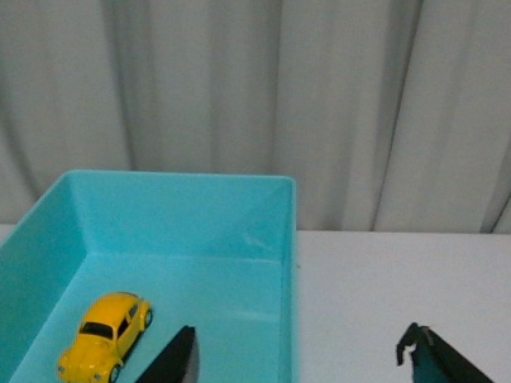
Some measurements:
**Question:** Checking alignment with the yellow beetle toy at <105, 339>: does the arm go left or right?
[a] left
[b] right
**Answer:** [a] left

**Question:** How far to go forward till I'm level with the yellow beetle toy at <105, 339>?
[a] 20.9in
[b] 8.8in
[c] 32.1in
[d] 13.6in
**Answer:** [b] 8.8in

